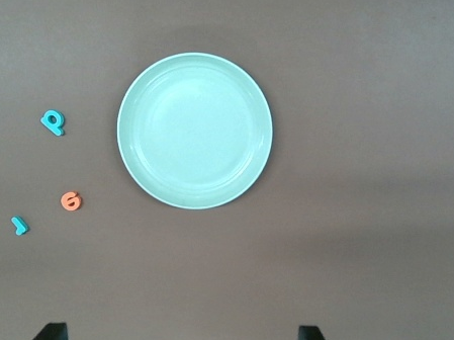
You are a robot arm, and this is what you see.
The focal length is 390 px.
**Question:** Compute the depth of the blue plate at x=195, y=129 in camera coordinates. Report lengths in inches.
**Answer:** Maybe 20.4 inches.

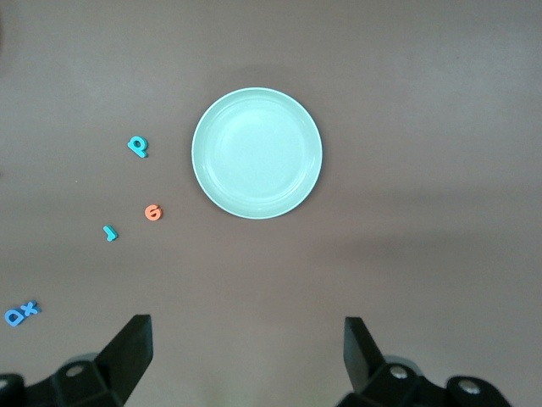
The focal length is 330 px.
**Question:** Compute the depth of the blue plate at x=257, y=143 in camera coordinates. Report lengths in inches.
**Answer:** Maybe 20.2 inches.

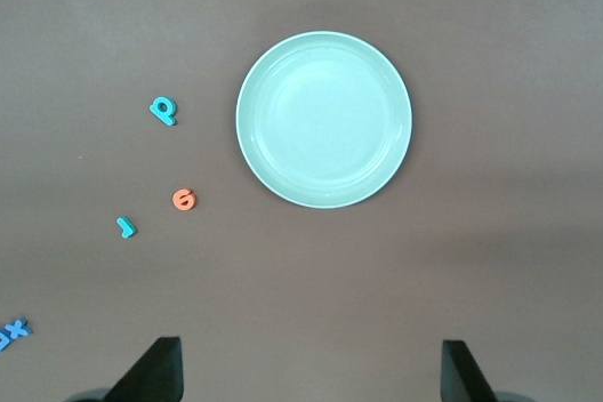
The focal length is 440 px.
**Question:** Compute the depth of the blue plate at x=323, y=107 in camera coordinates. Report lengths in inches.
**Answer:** Maybe 20.3 inches.

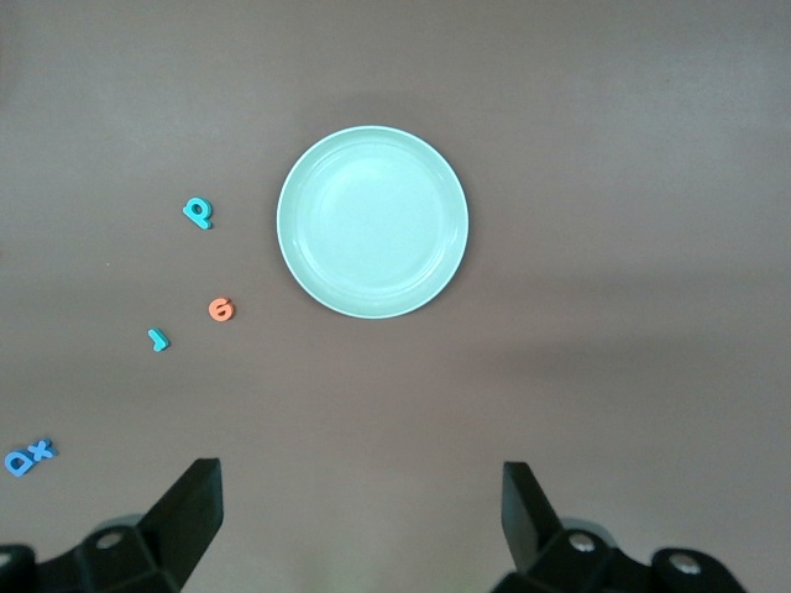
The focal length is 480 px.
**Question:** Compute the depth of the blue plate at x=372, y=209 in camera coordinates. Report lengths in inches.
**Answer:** Maybe 20.1 inches.

